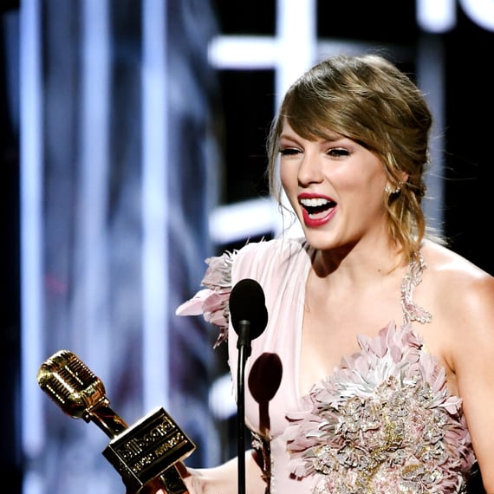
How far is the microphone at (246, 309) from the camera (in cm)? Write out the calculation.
Edge pixels: (242, 280), (252, 340)
Actual size across the line of sight: about 7.5 cm
Size in pixels = sqrt((252 - 242)^2 + (340 - 280)^2) = 61 px
Focal length: about 10080 px
Depth = focal length * actual size / size in pixels = 10080 * 7.5 / 61 = 1239.3 cm
